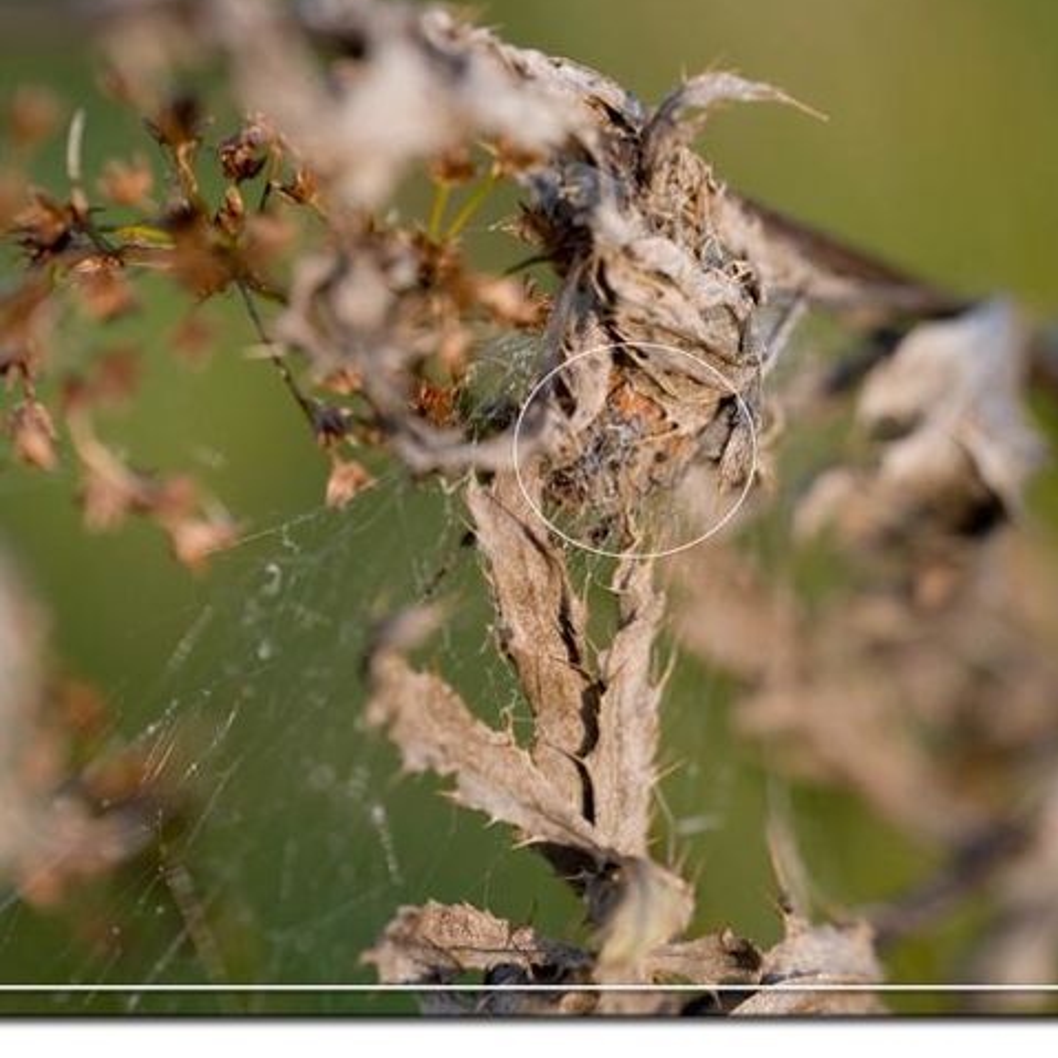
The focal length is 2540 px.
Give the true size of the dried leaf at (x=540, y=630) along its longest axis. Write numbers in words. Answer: three centimetres
